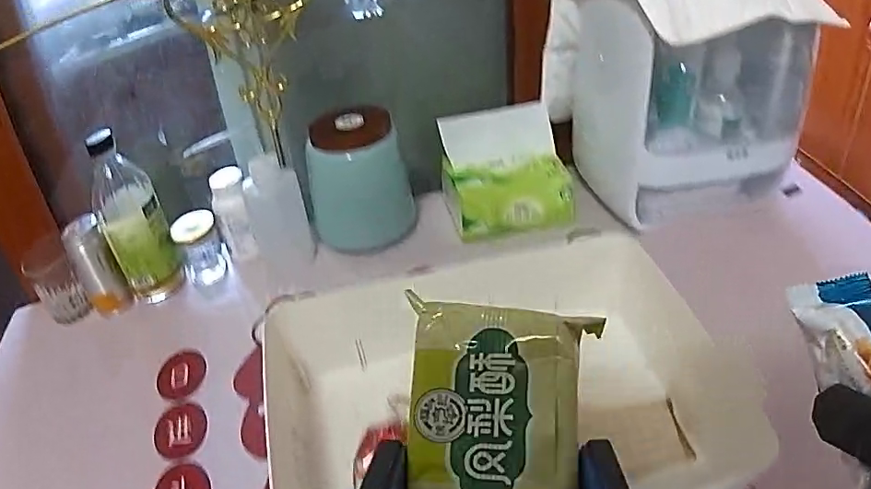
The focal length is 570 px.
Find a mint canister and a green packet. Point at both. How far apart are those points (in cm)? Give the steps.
Mint canister: pixel (360, 184), depth ~ 54.9 cm
Green packet: pixel (494, 437), depth ~ 11.5 cm
Difference in the image plane ~ 20.0 cm
Depth difference = 54.9 - 11.5 = 43.4 cm
Straight-line distance = sqrt(difference in the image plane**2 + depth difference**2) = sqrt(20.0**2 + 43.4**2) = 47.8 cm
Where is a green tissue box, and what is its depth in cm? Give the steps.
Position in the image: (508, 189)
Edges: (443, 184), (563, 162)
Apparent size = sqrt((563 - 443)**2 + (184 - 162)**2) = 122 px
Actual size ~ 13.3 cm
Depth = focal length * actual size / apparent size = 570 * 13.3 / 122 = 62.1 cm
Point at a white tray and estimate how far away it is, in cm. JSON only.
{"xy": [729, 391], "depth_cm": 36.8}
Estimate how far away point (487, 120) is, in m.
0.600
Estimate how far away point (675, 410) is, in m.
0.440
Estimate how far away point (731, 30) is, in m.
0.478
